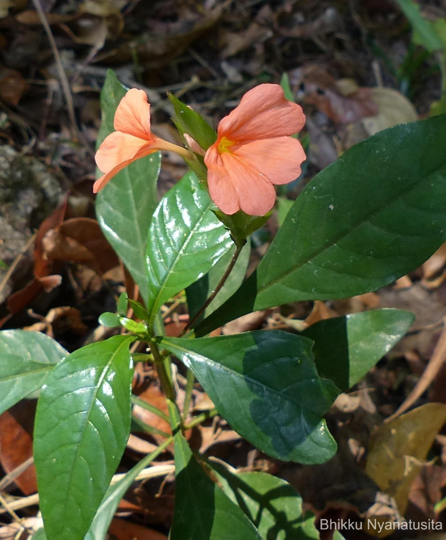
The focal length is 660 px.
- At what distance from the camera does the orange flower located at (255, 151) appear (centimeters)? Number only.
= 16.9
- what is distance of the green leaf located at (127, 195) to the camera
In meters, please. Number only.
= 0.253
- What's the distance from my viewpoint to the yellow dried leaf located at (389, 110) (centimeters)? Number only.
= 38.2
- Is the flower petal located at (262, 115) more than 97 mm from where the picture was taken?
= Yes
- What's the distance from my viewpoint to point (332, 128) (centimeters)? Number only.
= 38.8
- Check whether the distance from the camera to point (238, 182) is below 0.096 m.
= No
